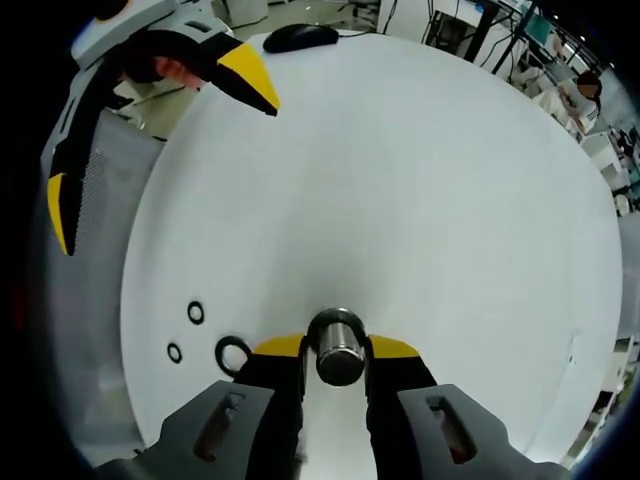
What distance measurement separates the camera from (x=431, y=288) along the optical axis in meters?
0.138

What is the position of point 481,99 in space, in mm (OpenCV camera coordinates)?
(213, -202, 182)

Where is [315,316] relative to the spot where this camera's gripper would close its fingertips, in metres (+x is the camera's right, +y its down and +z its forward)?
(-0.012, -0.014, 0.010)

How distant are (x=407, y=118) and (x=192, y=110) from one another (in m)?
0.253

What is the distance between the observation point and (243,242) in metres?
0.148

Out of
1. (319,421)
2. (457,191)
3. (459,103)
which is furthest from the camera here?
(459,103)

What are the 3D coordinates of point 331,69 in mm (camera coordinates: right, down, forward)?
(4, -208, 189)

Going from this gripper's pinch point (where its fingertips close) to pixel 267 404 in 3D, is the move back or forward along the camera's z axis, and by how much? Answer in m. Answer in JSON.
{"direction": "back", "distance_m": 0.076}

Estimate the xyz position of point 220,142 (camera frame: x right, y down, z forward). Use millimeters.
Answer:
(-104, -99, 170)

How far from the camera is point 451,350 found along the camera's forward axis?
0.128 m

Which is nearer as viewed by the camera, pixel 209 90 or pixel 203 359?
pixel 203 359

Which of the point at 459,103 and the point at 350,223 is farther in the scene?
the point at 459,103

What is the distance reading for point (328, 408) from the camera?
121mm

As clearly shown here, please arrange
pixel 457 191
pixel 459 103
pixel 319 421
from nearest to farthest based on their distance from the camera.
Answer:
1. pixel 319 421
2. pixel 457 191
3. pixel 459 103

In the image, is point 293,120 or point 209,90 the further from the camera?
point 209,90

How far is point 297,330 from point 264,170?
0.125 m

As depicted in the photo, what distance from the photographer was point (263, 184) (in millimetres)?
157

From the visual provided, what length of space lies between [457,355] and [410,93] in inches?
10.20

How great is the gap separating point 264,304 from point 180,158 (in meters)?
0.175

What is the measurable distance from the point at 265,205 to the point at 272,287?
6.1 cm

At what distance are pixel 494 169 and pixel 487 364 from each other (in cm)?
18.7

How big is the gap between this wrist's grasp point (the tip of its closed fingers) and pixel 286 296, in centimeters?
4.4

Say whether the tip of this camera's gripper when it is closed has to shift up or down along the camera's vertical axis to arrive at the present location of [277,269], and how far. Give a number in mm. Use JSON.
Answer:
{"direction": "up", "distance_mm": 45}

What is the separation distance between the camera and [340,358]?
71 mm

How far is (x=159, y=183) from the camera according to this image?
0.165m

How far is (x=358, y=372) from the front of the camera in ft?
0.227

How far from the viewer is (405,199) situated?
5.96 inches
